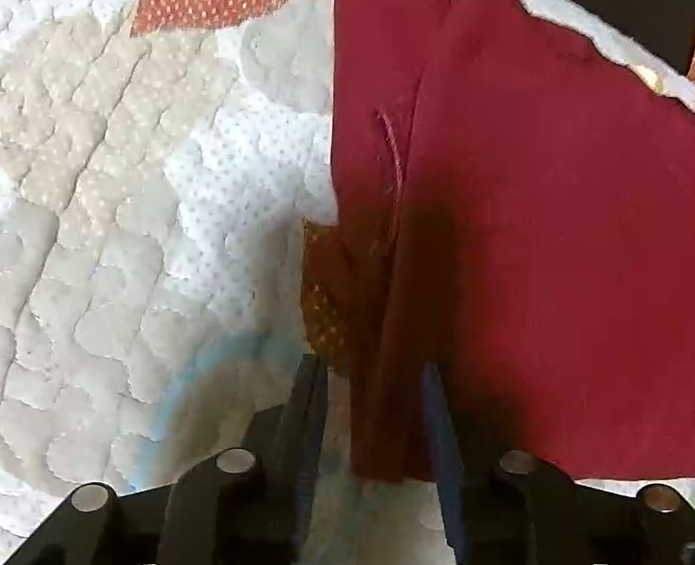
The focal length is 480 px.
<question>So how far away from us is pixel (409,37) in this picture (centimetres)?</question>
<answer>Roughly 20.4cm.</answer>
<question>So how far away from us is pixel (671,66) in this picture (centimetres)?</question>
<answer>Roughly 38.1cm.</answer>
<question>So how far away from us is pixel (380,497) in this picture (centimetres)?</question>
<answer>Roughly 16.5cm.</answer>
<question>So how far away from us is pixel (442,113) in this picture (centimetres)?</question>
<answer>Roughly 18.3cm.</answer>
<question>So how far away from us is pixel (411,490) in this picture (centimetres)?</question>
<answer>Roughly 16.9cm.</answer>
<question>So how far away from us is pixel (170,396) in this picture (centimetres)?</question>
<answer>Roughly 15.6cm.</answer>
